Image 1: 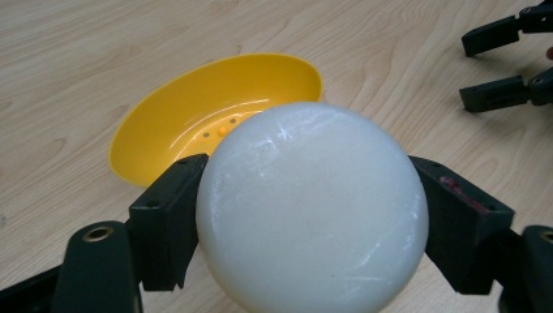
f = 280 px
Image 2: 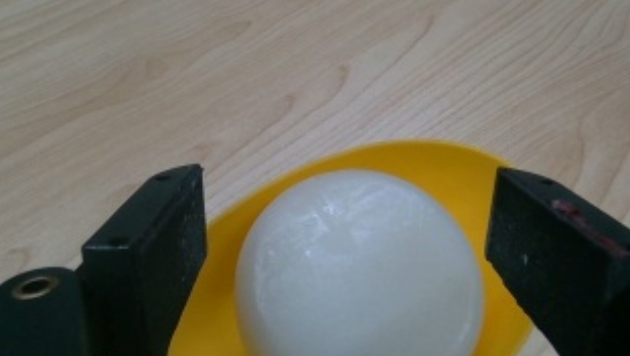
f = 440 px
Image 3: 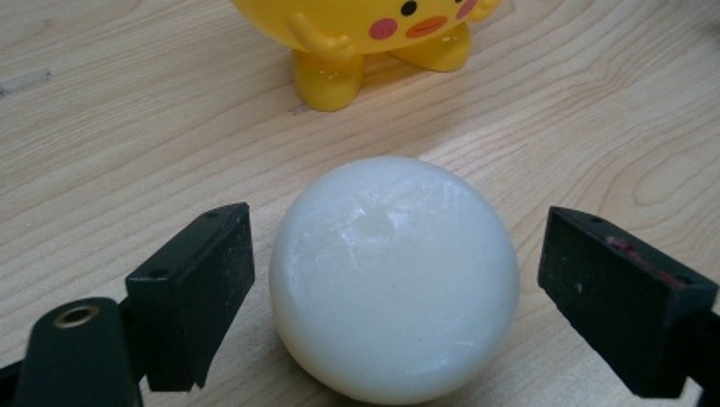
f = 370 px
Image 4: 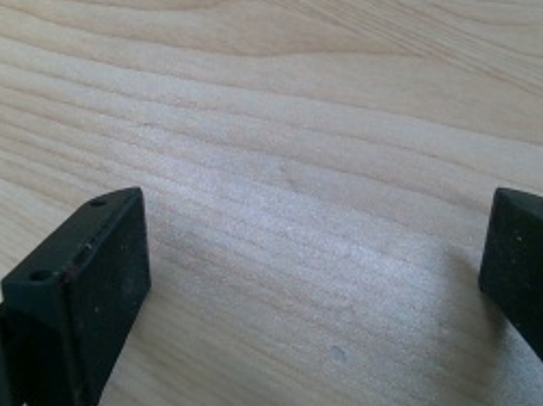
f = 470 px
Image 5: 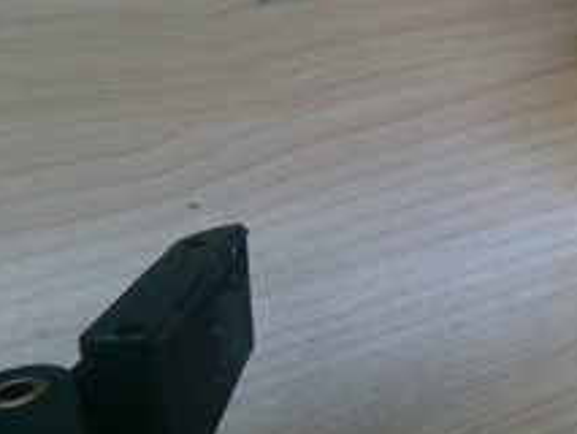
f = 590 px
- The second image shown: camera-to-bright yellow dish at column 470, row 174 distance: 14.2 cm.
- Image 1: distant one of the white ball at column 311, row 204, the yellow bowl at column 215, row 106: The yellow bowl.
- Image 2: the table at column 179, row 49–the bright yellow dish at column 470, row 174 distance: 16.6 cm.
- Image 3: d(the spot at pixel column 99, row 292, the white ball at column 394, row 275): 9.9 cm.
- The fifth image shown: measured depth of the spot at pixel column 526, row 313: 14.6 cm.
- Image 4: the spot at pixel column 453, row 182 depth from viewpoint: 11.4 cm.
